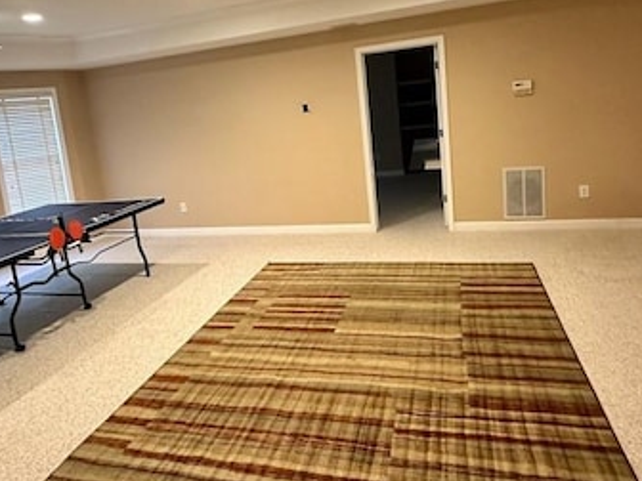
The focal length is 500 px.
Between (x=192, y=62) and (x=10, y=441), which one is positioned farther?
(x=192, y=62)

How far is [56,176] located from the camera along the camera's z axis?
6.39m

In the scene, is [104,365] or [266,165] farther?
[266,165]

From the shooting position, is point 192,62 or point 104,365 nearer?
point 104,365

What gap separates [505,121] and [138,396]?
426 centimetres

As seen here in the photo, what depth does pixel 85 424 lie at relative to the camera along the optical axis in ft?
8.86

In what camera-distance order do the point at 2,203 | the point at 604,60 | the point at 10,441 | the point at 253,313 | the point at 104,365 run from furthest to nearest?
the point at 2,203 > the point at 604,60 > the point at 253,313 > the point at 104,365 > the point at 10,441

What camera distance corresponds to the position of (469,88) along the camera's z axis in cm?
513

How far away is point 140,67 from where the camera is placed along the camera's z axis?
242 inches

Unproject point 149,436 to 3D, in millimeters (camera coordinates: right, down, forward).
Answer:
(-864, 953, 2576)

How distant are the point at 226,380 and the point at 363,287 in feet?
5.13

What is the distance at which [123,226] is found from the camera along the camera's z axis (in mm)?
6946

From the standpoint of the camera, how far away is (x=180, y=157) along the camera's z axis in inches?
250

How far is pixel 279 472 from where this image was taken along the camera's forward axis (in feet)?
7.50

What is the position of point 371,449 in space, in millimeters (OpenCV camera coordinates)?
(213, 913, 2389)

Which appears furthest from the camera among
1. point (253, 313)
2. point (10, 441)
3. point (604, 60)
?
point (604, 60)

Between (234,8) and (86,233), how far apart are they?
2802 millimetres

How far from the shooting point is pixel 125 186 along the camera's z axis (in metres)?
6.77

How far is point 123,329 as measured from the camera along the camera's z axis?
3.80m

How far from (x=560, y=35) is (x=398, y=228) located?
2.60 m

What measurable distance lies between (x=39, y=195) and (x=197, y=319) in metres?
3.79

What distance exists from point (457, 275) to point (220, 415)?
236 centimetres

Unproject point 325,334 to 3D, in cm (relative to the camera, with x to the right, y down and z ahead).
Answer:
(2, 61, 347)
